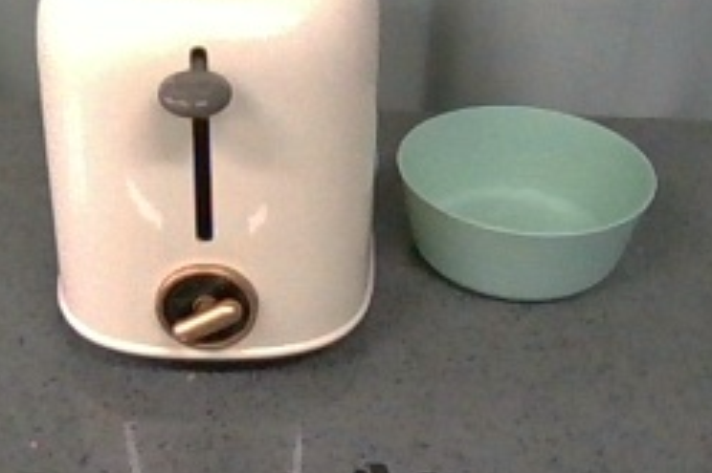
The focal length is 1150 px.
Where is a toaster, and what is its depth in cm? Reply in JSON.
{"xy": [208, 81], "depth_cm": 38.2}
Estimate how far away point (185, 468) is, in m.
0.43
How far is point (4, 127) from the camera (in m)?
0.68
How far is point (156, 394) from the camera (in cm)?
46.9
